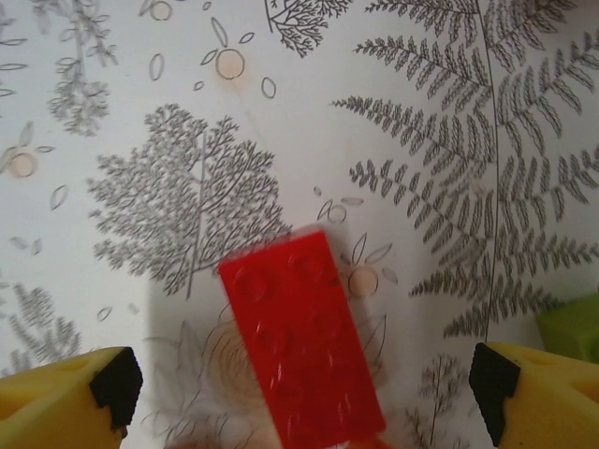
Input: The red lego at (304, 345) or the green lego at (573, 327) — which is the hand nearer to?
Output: red lego
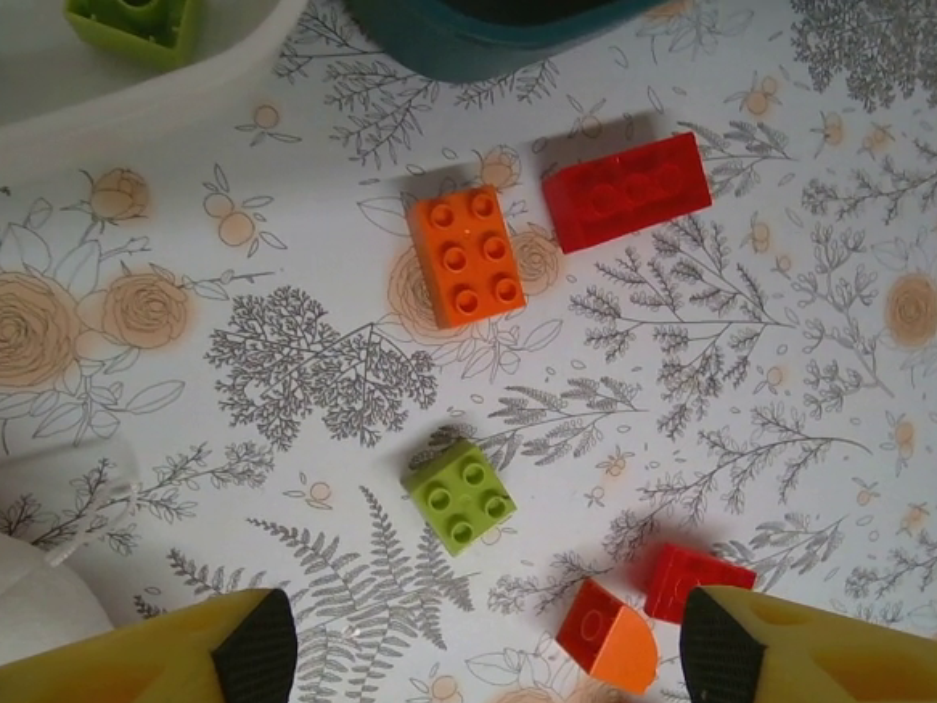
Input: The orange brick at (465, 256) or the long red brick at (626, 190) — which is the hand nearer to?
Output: orange brick
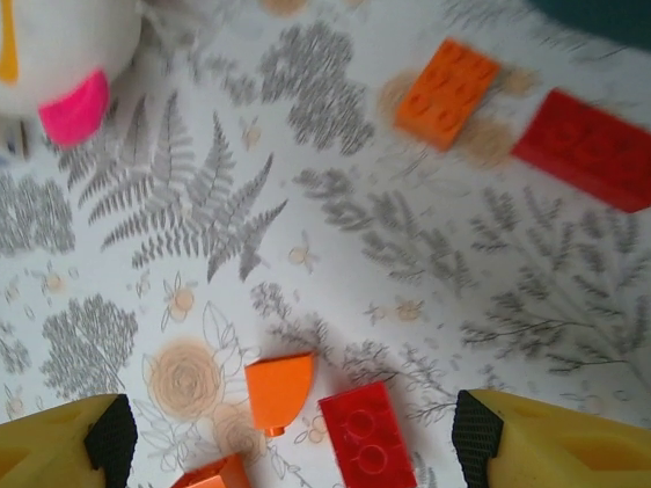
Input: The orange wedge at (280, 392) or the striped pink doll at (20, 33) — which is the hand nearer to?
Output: orange wedge
